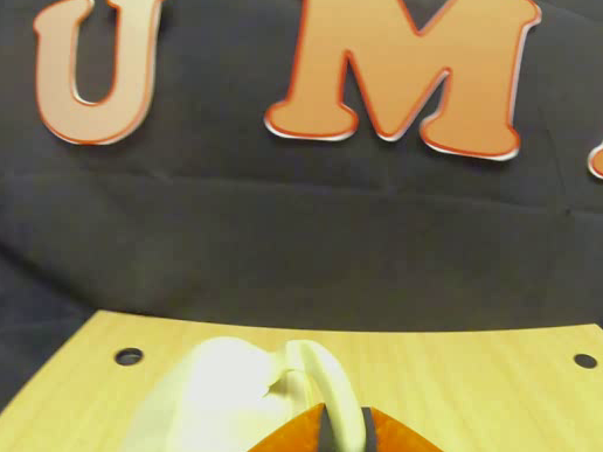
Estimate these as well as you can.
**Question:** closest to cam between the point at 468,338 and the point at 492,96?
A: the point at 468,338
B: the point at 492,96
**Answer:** B: the point at 492,96

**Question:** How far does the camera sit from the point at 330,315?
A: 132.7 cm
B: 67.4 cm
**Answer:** B: 67.4 cm

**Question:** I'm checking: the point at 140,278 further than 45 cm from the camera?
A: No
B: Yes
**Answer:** B: Yes

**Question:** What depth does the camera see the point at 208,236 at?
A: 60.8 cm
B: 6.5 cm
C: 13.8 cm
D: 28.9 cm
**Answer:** A: 60.8 cm

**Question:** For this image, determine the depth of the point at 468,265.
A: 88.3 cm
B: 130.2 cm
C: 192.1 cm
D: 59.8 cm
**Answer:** D: 59.8 cm

